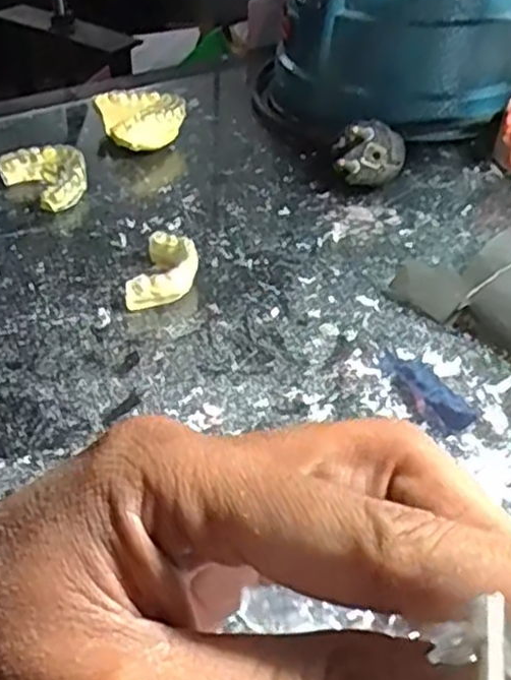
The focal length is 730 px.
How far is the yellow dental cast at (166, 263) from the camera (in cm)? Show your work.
Edges: (173, 233), (133, 312)
Real size ≈ 4.3 cm
Apparent size = √((173 − 133)² + (312 − 233)²) = 89 px
Depth = focal length × real size ÷ apparent size = 730 × 4.3 ÷ 89 = 35.3 cm
